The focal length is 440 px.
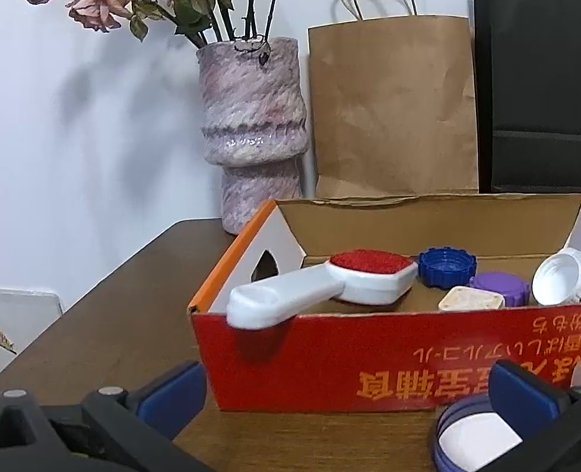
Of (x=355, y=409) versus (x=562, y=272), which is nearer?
(x=355, y=409)

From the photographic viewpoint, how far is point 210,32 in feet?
1.687

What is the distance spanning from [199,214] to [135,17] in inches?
12.97

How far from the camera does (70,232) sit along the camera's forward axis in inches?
30.01

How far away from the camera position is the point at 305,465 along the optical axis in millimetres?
207

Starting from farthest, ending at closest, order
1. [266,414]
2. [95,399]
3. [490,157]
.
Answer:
1. [490,157]
2. [266,414]
3. [95,399]

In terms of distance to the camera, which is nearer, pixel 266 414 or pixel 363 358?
pixel 363 358

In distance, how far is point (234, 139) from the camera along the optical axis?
50.0 cm

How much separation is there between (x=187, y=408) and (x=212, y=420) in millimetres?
138

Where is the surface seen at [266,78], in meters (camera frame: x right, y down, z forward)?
(-0.031, -0.177, 0.480)

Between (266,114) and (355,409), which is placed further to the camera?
(266,114)

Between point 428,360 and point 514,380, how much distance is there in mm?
110

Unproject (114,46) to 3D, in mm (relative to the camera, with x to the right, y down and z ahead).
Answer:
(-289, -301, 626)

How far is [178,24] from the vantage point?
18.55 inches

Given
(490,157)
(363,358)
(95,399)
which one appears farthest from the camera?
(490,157)

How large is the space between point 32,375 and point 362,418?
0.259 metres

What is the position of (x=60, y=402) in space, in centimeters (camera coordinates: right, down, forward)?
(-16.7, 11.4, 26.9)

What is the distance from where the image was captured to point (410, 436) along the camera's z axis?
21.7 centimetres

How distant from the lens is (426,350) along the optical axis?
0.702ft

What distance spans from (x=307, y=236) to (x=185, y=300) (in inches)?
5.36

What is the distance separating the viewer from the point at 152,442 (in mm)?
74

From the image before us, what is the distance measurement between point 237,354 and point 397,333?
0.086m

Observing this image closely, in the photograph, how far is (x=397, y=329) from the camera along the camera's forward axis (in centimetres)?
21.1
